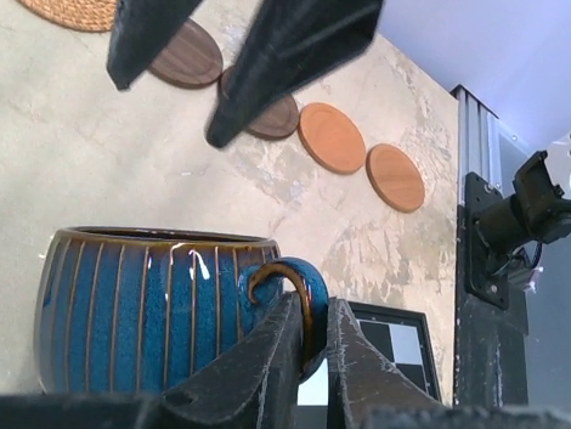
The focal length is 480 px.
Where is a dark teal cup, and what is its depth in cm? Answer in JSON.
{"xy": [140, 308], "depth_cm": 13.6}
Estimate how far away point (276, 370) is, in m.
0.09
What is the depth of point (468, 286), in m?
0.56
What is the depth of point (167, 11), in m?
0.18
